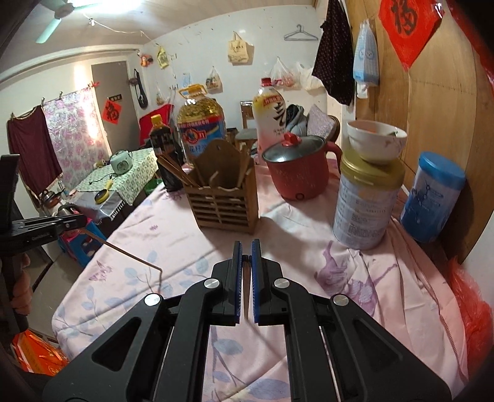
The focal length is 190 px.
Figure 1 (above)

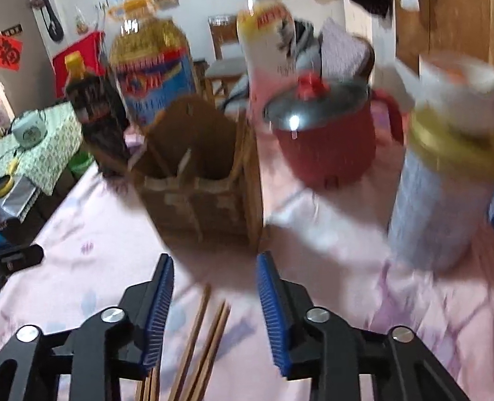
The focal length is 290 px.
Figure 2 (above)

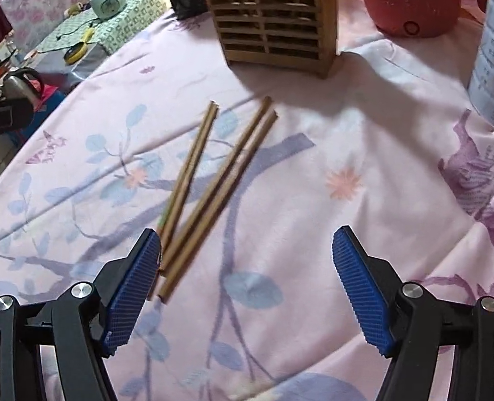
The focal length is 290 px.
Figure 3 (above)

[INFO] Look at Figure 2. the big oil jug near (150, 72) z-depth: 473 millimetres
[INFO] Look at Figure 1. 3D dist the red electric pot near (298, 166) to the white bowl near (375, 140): 200 millimetres
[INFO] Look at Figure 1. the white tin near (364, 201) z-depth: 279 millimetres
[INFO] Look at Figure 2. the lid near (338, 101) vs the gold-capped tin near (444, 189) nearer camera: The gold-capped tin
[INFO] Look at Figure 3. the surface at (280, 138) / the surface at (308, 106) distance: 52 millimetres
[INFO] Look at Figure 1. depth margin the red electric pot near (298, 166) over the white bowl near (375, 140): 183 millimetres
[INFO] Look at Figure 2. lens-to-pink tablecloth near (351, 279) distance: 323 millimetres
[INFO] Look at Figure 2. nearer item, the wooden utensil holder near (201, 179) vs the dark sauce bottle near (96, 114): The wooden utensil holder
